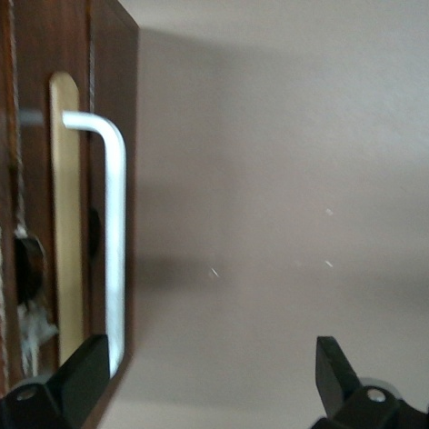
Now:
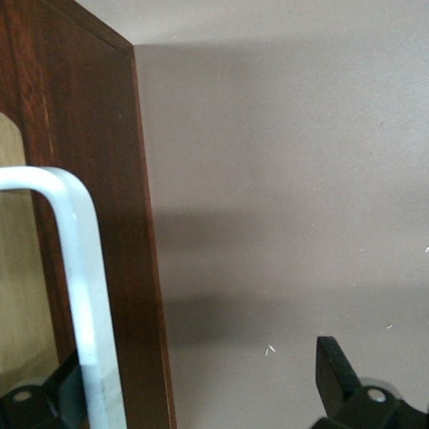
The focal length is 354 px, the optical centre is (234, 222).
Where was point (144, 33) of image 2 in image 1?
[148, 19]
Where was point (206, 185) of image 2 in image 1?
[182, 146]
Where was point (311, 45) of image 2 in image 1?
[272, 55]
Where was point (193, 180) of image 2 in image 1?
[172, 140]
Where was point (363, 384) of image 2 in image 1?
on the gripper
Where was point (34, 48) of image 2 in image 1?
[90, 31]
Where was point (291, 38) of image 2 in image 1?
[259, 47]
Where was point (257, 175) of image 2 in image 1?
[222, 144]
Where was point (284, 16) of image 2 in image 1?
[256, 30]
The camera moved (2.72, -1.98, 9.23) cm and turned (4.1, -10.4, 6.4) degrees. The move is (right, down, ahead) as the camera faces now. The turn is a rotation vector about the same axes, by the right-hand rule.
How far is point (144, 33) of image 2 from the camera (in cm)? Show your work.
In image 1: (148, 19)
Lens distortion: small
Without the rotation = (148, 19) rotated by (-4.1, 10.4, -6.4) degrees = (197, 64)
Disparity in x = 197 - 144 = 53 px
Pixels from centre = 197 - 234 = -37 px
Depth = (focal length · move right - pixels from centre · move ahead) / disparity = (354 · 2.72 - (-37) · 9.23) / 53 = (962.88 - (-341.51)) / 53 = 1304.39 / 53 = 24.6 cm
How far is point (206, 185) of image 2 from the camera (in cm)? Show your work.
In image 1: (182, 146)
Lens distortion: small
Without the rotation = (182, 146) rotated by (-4.1, 10.4, -6.4) degrees = (240, 175)
Disparity in x = 240 - 206 = 34 px
Pixels from centre = 240 - 234 = 6 px
Depth = (focal length · move right - pixels from centre · move ahead) / disparity = (354 · 2.72 - 6 · 9.23) / 34 = (962.88 - 55.38) / 34 = 907.5 / 34 = 26.7 cm
